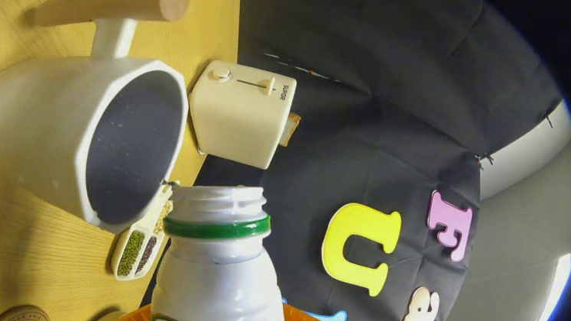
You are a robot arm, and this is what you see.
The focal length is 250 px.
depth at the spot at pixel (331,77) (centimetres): 111.7
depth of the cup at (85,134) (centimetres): 6.3
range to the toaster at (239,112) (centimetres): 42.8
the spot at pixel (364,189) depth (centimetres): 90.8
